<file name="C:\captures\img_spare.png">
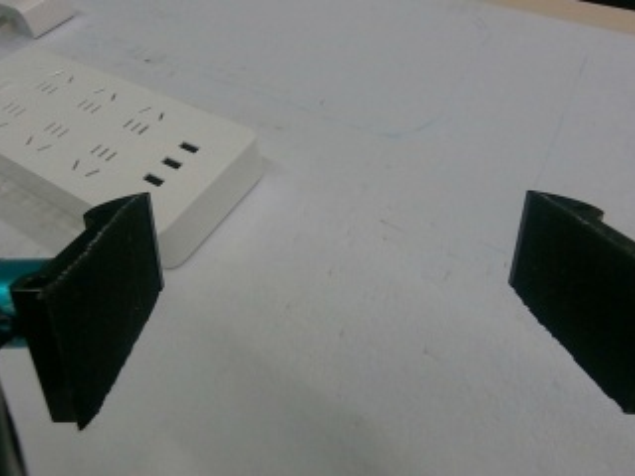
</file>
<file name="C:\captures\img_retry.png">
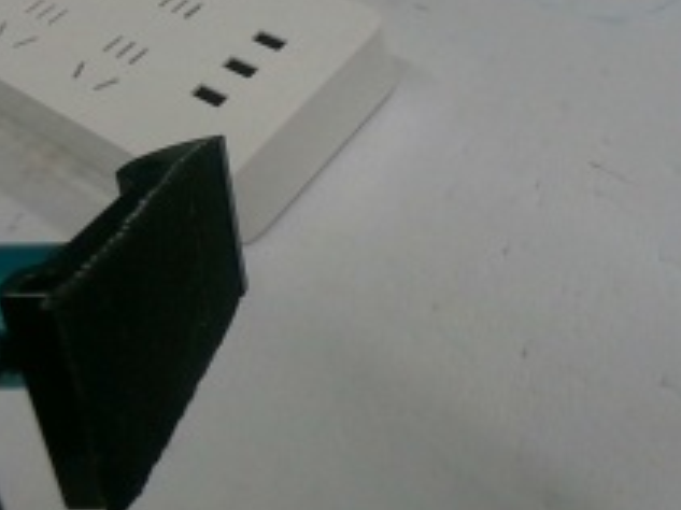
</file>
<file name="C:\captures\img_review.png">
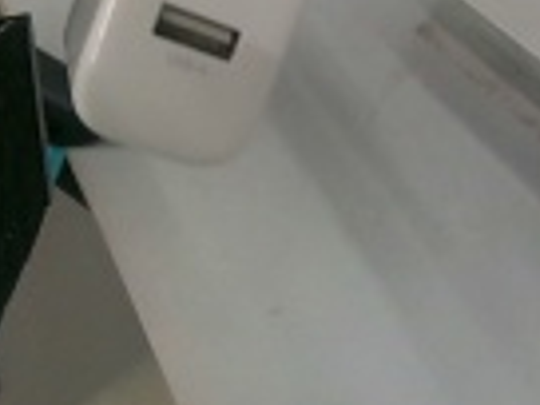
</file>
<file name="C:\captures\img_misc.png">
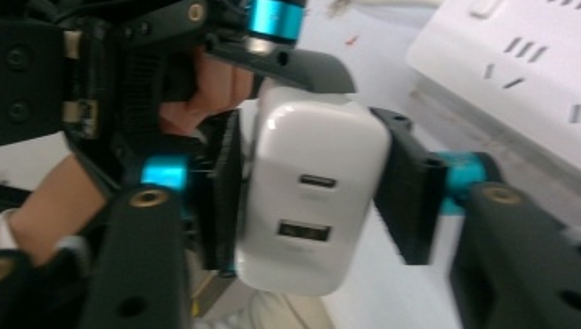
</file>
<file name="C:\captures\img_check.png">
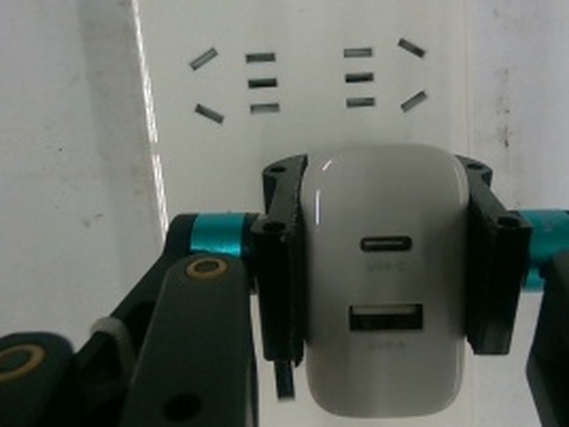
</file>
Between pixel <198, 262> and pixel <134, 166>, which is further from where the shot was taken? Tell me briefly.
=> That's pixel <134, 166>.
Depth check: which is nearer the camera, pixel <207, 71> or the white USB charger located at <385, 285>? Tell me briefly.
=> The white USB charger located at <385, 285>.
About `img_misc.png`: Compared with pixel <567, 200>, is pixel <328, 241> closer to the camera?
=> yes
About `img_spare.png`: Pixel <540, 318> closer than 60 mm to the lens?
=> no
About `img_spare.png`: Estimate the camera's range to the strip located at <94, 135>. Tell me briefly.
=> About 243 mm.
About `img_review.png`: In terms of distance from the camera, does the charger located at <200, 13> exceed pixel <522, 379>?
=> no
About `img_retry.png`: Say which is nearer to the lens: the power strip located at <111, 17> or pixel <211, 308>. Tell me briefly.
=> Pixel <211, 308>.
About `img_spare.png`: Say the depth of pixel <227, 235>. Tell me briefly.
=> It's roughly 234 mm from the lens.
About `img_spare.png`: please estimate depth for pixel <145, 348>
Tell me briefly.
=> It's 196 mm away.
